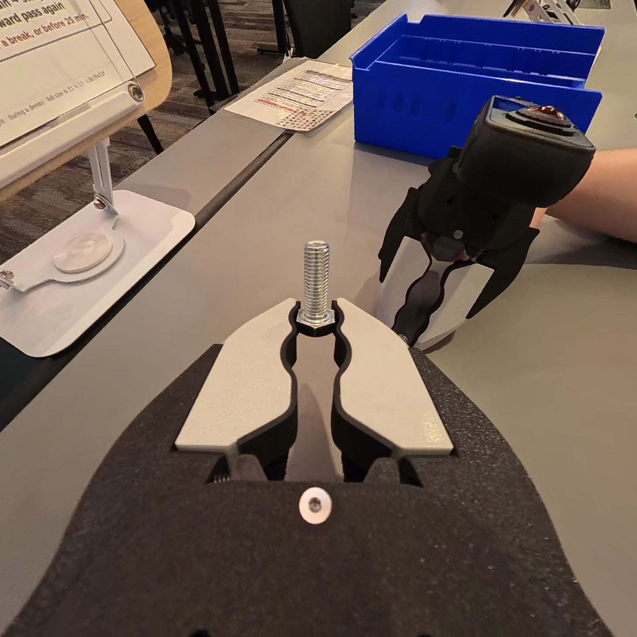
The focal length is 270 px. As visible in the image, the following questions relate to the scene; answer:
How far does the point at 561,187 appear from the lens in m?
0.104

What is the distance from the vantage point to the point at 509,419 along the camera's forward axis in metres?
0.212

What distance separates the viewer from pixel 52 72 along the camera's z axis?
0.623 feet

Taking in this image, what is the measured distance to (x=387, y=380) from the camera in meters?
0.082

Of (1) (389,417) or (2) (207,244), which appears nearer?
(1) (389,417)

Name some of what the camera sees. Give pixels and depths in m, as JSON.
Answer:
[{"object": "blue plastic bin", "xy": [475, 82], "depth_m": 0.306}, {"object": "white sign stand", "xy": [86, 262], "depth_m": 0.301}, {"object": "silver bolt", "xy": [316, 275], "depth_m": 0.102}, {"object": "grey table", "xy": [241, 241], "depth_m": 0.325}, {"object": "laminated sheet", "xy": [296, 100], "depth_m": 0.517}]

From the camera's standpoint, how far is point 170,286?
0.964 ft

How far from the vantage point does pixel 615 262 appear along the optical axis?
28.7cm

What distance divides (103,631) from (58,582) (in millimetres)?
14

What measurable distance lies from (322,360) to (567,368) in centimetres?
21.3

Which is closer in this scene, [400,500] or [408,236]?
[400,500]

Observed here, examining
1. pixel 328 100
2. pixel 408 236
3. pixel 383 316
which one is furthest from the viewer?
pixel 328 100

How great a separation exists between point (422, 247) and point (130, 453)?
0.206 metres

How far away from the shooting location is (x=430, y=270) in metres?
0.293

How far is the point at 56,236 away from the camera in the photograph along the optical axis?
0.335 m

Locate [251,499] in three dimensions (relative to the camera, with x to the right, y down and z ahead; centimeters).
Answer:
(-1.2, 3.4, 5.0)

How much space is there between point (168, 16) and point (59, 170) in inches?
94.84

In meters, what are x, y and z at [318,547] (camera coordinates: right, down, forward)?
(0.000, 0.038, 0.044)
